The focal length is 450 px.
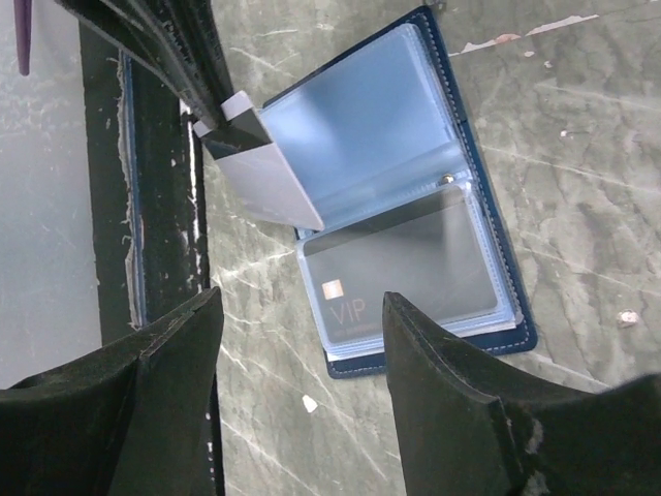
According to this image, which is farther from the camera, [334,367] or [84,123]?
[84,123]

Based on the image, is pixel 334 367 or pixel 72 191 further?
pixel 72 191

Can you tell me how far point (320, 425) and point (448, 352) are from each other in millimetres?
177

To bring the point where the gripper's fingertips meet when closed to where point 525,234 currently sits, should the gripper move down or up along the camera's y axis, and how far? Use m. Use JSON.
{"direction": "up", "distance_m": 0.024}

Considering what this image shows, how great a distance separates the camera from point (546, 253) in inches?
7.31

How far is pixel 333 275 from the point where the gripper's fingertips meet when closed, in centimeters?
7.7

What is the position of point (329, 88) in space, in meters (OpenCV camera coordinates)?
(0.000, -0.076, 0.213)

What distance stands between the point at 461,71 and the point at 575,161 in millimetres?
62

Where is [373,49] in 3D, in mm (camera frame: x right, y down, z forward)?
(19, -88, 199)

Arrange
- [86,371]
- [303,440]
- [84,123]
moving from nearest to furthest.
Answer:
[86,371] → [303,440] → [84,123]

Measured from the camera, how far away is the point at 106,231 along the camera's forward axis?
33.9 cm

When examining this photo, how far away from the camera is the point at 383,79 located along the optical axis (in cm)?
19.9

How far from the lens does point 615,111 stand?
0.560 ft

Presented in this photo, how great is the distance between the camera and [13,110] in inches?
16.20

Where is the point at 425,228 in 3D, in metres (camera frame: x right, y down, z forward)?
(0.041, -0.008, 0.199)

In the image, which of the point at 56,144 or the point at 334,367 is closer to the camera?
the point at 334,367

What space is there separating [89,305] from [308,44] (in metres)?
0.269

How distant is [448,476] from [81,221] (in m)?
0.366

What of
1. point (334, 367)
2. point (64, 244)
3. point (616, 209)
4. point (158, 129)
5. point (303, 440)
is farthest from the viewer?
point (64, 244)

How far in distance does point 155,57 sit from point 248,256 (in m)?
0.133

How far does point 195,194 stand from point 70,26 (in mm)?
199

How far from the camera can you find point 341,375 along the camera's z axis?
234 mm

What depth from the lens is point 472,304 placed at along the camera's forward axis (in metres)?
0.189

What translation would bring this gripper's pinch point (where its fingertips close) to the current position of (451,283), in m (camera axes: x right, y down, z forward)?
(0.062, -0.003, 0.045)

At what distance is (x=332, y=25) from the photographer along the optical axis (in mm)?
232

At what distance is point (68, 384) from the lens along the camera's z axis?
2.74 inches

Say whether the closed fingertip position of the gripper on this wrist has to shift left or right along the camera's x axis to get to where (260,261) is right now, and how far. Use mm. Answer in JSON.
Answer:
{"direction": "left", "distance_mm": 31}
